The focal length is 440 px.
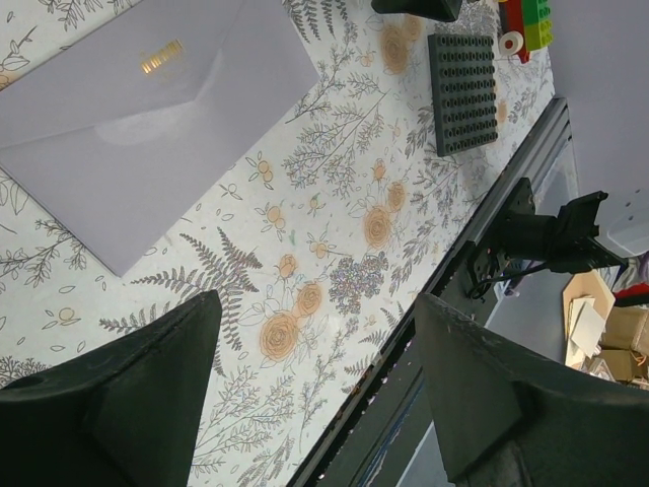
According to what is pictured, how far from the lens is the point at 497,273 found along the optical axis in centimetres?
59.7

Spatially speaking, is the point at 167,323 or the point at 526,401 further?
the point at 167,323

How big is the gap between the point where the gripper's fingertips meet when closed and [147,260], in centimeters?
16.5

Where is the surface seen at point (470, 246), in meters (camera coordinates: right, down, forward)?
(0.187, 0.003, 0.561)

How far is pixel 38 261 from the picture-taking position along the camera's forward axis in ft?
0.76

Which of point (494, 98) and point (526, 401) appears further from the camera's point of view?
point (494, 98)

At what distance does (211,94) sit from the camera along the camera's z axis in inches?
11.57

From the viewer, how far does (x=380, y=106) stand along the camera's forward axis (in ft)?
1.37

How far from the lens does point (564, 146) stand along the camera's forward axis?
0.77 m

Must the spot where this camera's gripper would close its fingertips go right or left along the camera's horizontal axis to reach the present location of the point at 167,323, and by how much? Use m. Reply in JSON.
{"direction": "left", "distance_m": 0.037}

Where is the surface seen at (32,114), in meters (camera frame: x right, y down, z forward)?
(-0.149, -0.066, 0.221)

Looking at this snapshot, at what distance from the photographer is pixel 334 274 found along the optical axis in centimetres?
39.3

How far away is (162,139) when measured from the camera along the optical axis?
0.27 metres

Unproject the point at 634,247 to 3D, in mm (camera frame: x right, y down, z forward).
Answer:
(334, 4, 466)

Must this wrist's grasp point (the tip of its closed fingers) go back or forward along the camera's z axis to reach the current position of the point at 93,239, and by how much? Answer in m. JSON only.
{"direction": "forward", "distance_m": 0.100}

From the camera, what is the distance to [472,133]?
0.52 m

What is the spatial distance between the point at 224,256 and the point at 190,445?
0.20 meters

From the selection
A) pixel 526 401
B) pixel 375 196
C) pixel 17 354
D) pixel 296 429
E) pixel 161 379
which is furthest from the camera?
pixel 375 196

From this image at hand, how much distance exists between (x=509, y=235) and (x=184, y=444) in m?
0.56

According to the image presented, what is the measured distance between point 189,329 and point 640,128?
33.46 inches

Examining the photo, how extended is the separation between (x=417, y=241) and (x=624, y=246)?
22.5 cm

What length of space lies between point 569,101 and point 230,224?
2.308ft

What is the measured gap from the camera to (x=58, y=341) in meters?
0.24

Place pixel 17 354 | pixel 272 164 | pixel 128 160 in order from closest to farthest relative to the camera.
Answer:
1. pixel 17 354
2. pixel 128 160
3. pixel 272 164

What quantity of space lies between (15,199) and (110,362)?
18.7cm

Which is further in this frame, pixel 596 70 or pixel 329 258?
pixel 596 70

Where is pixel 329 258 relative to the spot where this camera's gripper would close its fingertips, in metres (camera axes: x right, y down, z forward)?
(0.007, -0.007, 0.238)
